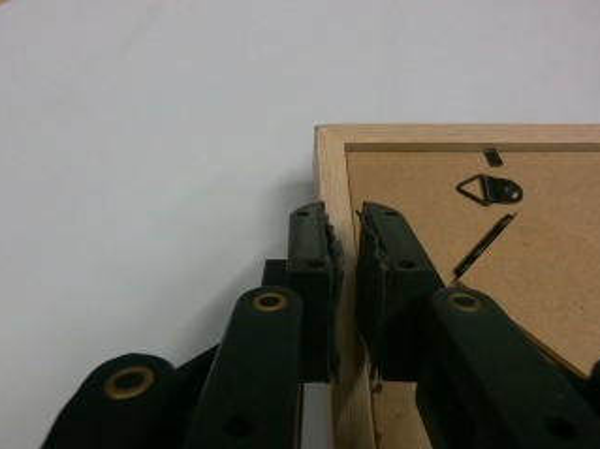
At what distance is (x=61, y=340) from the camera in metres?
0.127

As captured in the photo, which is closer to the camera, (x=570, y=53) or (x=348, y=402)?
(x=348, y=402)

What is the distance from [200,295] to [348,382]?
6.6 cm

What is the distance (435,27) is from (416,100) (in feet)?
0.203

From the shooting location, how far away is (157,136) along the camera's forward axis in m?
0.173

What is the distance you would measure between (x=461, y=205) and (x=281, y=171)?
0.234ft

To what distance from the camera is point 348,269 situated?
9.9 cm

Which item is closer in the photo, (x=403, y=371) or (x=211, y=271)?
(x=403, y=371)

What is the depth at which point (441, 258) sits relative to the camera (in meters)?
0.109

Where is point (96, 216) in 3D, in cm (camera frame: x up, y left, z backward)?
(0.3, 7.5, -15.2)

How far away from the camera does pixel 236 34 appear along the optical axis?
0.698ft

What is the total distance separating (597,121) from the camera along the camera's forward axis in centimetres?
18.1

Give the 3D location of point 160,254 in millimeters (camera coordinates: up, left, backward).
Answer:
(-11, 49, -143)

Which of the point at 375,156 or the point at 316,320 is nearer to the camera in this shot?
the point at 316,320

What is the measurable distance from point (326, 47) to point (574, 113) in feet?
0.396

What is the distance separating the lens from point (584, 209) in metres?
0.122

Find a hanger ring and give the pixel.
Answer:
(488, 188)

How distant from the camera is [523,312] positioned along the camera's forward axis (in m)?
0.099
